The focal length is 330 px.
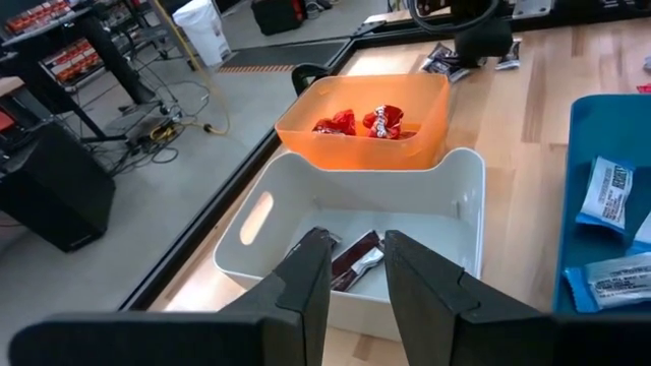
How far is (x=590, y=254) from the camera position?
0.805 feet

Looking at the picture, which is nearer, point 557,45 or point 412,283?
point 412,283

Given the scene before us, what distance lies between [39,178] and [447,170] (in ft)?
7.194

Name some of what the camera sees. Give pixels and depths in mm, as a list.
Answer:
- pale grey plastic tray (453, 193): 285 mm
- orange plastic tray (306, 137): 374 mm

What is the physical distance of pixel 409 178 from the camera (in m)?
0.292

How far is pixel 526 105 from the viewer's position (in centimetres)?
39.4

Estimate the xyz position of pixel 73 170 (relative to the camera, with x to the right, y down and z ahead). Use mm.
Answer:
(-1607, -100, 2057)

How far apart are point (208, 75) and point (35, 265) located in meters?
2.404

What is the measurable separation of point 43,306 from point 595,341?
2.351 m

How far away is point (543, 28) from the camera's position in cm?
50.6

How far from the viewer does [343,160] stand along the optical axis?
1.216ft

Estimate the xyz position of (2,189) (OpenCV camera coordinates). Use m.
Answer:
(-1.677, 0.018, 1.680)

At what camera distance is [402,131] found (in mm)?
422

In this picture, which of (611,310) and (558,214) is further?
(558,214)

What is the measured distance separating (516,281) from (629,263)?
0.226ft

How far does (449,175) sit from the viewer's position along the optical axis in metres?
0.274

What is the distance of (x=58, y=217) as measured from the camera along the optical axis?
1.856 meters

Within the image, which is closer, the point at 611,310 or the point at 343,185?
the point at 611,310
